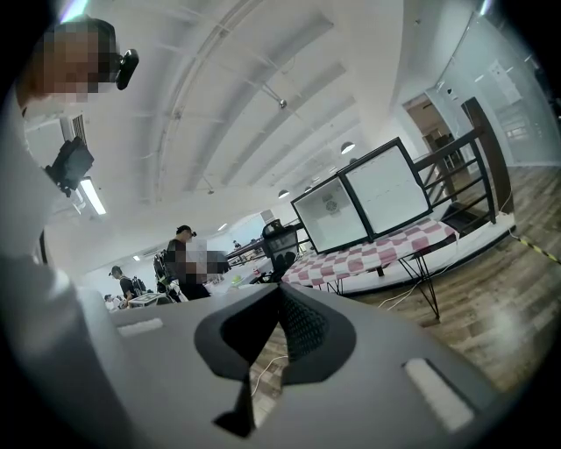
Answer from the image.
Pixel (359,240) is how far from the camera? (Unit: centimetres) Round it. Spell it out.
eighty-one centimetres
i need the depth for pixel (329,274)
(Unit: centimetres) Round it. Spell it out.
seventy-six centimetres
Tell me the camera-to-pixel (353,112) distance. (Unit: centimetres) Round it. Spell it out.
three hundred forty-one centimetres
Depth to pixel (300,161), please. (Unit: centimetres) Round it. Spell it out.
five hundred forty-one centimetres
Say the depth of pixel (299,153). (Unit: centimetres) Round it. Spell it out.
four hundred ninety centimetres
